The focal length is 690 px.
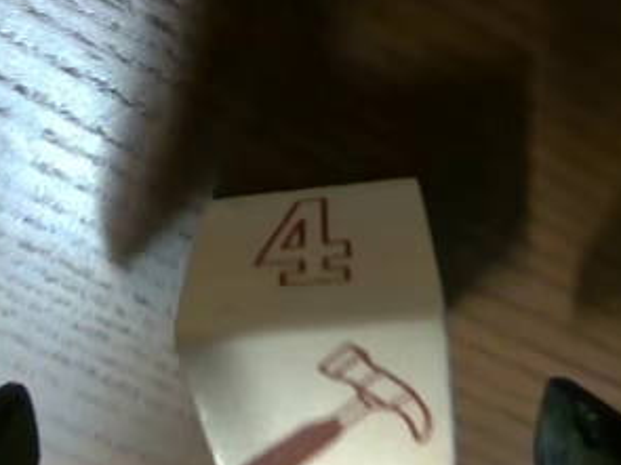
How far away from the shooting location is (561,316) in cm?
11.4

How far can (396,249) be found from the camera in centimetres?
8.3

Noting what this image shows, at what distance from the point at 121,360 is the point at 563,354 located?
0.08 m

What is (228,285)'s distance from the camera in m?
0.08

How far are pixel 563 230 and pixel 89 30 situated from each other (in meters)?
0.07

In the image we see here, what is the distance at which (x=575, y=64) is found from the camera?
89 millimetres

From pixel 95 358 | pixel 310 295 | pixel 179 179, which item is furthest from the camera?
pixel 95 358

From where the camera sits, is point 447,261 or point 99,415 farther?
point 99,415

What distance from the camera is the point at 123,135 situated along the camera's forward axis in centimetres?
9.6

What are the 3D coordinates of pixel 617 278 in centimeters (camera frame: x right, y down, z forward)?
(4.8, 0.7, 10.9)

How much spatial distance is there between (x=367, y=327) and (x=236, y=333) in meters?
0.01

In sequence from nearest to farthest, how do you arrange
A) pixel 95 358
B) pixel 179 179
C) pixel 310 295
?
pixel 310 295, pixel 179 179, pixel 95 358

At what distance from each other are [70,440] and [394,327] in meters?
0.09

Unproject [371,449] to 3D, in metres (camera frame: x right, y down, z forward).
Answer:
(0.007, 0.026, 0.086)

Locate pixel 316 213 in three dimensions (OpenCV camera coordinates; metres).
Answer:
(0.001, -0.003, 0.091)

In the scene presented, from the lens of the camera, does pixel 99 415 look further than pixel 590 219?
Yes

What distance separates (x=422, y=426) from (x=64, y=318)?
0.211 feet

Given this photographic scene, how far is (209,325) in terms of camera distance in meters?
0.08

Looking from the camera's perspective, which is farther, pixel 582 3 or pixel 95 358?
pixel 95 358

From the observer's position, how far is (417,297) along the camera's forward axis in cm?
7.7

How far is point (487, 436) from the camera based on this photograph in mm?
131

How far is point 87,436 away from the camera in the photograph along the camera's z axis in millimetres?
133
